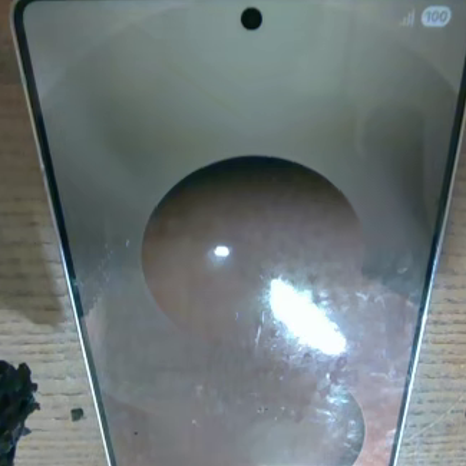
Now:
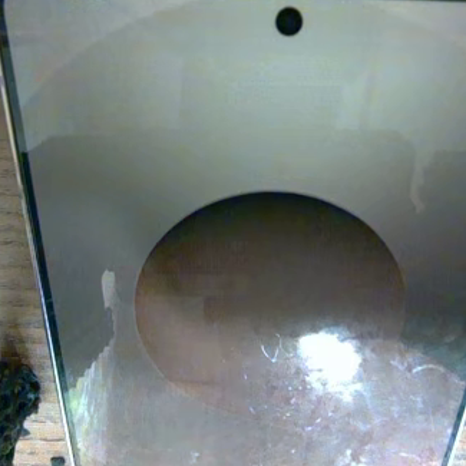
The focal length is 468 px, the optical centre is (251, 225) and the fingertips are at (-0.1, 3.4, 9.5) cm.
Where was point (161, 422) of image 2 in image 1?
[167, 360]
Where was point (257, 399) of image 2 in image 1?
[248, 334]
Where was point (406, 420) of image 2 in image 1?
[373, 344]
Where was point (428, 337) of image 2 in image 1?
[384, 270]
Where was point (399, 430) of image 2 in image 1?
[368, 353]
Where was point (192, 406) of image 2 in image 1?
[194, 344]
